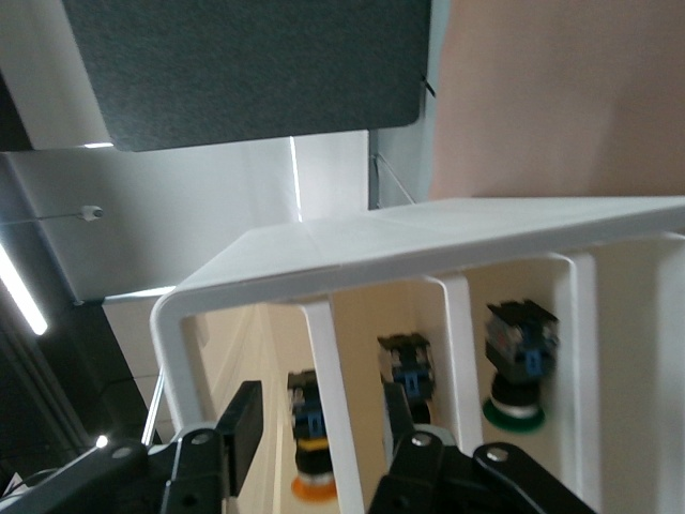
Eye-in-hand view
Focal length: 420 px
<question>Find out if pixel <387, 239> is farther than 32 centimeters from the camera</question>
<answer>No.</answer>
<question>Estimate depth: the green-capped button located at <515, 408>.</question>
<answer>About 25.7 centimeters.</answer>
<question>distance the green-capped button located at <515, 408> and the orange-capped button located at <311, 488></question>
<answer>About 13.9 centimeters.</answer>
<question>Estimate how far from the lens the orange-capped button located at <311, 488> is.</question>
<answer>About 26.6 centimeters.</answer>
